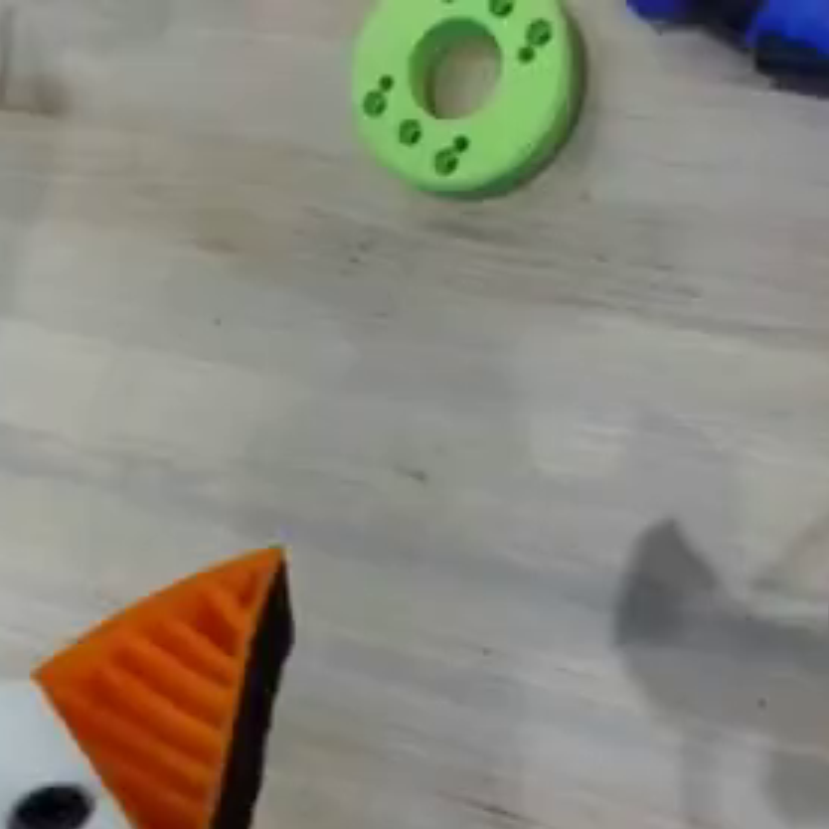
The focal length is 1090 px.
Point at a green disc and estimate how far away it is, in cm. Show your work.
Pixel: (475, 153)
Edges: (356, 98), (577, 98)
Size in pixels = 577 - 356 = 221 px
Physical size: about 8.7 cm
Distance = focal length * physical size / size in pixels = 1090 * 8.7 / 221 = 42.9 cm
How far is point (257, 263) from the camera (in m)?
0.461
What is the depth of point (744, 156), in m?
0.405
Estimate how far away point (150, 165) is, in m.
0.474
